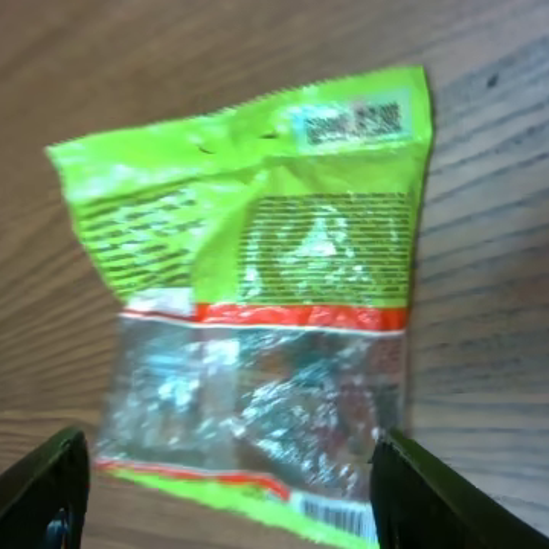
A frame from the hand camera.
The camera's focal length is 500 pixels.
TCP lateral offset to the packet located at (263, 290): right by 13 millimetres
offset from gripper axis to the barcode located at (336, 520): right by 42 millimetres / down by 94 millimetres
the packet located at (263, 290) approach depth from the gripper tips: 91 millimetres
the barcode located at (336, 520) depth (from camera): 189 millimetres
